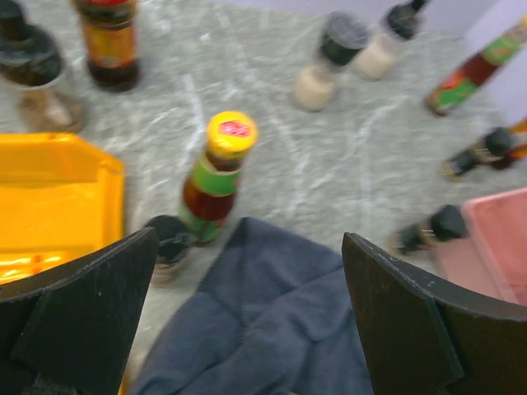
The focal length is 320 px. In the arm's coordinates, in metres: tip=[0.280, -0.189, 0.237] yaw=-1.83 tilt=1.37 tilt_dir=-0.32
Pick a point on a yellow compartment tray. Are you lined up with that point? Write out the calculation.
Yellow compartment tray: at (61, 185)
Going straight down, the gripper lands at: (192, 306)
Offset right in the image ≈ -0.153 m
Offset up in the image ≈ 0.117 m
Image right, in the arm's axes = (cos(yaw), sin(yaw)) = (cos(-1.83), sin(-1.83)) = (-0.256, -0.967)
Image up, in the arm's axes = (-sin(yaw), cos(yaw)) = (0.967, -0.256)
Move = offset right × image right + offset up × image up = -0.153 × (-0.256, -0.967) + 0.117 × (0.967, -0.256) = (0.152, 0.118) m
Target = tip + move = (0.280, -0.189) + (0.152, 0.118) = (0.432, -0.071) m
Length of the move = √(0.152² + 0.118²) = 0.192 m
Lined up (within 0.02 m)? 0.192 ≥ 0.02, so no
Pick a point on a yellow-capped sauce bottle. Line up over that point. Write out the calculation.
Yellow-capped sauce bottle: at (212, 180)
Going straight down, the gripper lands at: (192, 306)
Offset right in the image ≈ -0.009 m, after correcting for the viewing angle (in raw pixels, the point is right of the landing spot)
Offset up in the image ≈ 0.070 m
Image right, in the arm's axes = (cos(yaw), sin(yaw)) = (cos(-1.83), sin(-1.83)) = (-0.256, -0.967)
Image up, in the arm's axes = (-sin(yaw), cos(yaw)) = (0.967, -0.256)
Move = offset right × image right + offset up × image up = -0.009 × (-0.256, -0.967) + 0.070 × (0.967, -0.256) = (0.070, -0.009) m
Target = tip + move = (0.280, -0.189) + (0.070, -0.009) = (0.350, -0.198) m
Length of the move = √(0.070² + (-0.009)²) = 0.071 m
Lined up already (within 0.02 m)? 0.071 ≥ 0.02, so no
